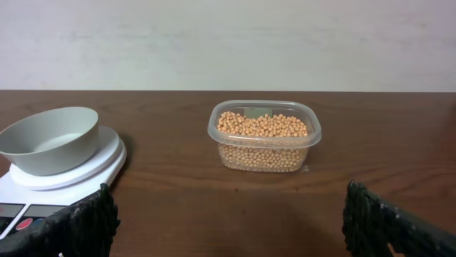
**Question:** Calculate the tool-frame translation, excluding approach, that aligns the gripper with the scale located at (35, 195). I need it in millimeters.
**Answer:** left 242 millimeters; down 129 millimeters

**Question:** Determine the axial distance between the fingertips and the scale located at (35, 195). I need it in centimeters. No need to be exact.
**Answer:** roughly 15 centimeters

